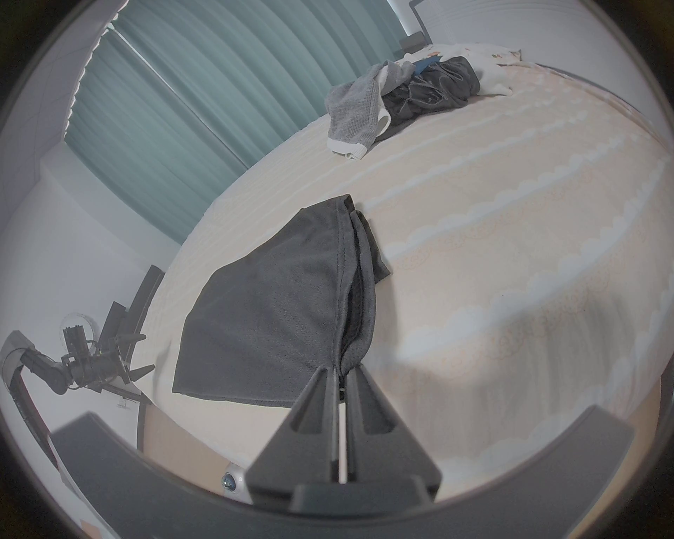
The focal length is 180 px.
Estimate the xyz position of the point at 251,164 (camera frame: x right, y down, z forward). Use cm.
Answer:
(-78.9, -97.6, 144.4)

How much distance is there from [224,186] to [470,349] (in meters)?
2.119

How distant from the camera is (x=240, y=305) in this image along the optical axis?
18.7 cm

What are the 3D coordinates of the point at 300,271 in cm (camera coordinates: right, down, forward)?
(-3.4, 0.1, 16.7)

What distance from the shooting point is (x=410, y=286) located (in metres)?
0.123

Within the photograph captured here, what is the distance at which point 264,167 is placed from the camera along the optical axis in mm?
771

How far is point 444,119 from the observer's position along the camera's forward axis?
0.224m

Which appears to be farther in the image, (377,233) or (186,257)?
(186,257)

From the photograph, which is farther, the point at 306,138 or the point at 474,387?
the point at 306,138

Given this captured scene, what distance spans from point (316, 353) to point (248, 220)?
391 millimetres

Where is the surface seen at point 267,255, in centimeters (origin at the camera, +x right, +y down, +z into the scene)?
(-8.3, -1.7, 21.1)

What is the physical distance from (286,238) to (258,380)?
0.152 meters

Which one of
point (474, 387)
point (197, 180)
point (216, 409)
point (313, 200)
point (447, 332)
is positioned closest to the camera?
point (474, 387)

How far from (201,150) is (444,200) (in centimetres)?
201.4

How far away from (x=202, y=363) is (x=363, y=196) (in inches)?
11.18

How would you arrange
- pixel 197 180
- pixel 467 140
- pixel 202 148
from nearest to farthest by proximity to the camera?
pixel 467 140 → pixel 202 148 → pixel 197 180

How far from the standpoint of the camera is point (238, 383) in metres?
0.138

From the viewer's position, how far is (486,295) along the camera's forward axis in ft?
0.301

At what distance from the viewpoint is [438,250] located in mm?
125

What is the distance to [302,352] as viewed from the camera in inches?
4.85

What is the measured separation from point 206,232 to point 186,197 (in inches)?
61.67

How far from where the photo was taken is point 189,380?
17.4cm

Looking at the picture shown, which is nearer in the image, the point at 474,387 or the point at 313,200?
the point at 474,387
